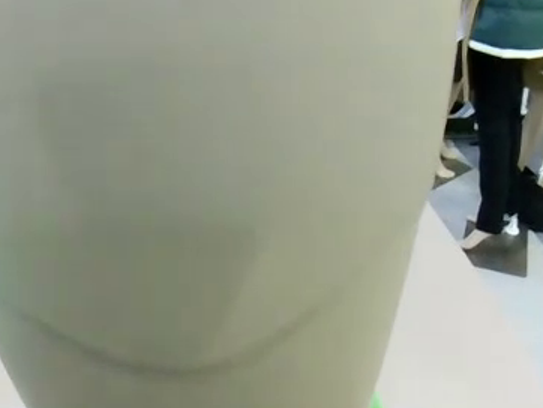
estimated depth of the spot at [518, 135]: 185.9 centimetres
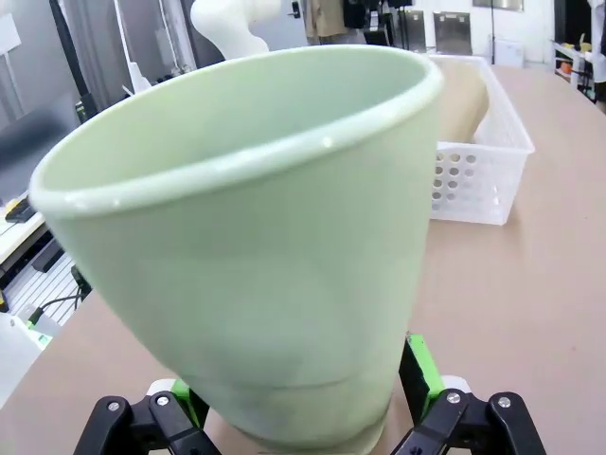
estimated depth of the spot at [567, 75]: 195.3 centimetres
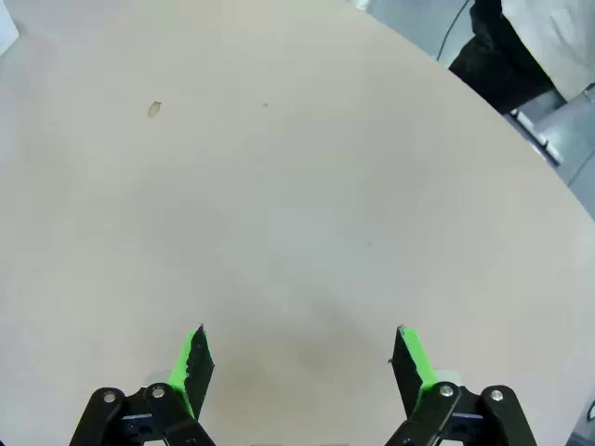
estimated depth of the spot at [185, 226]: 24.7 centimetres
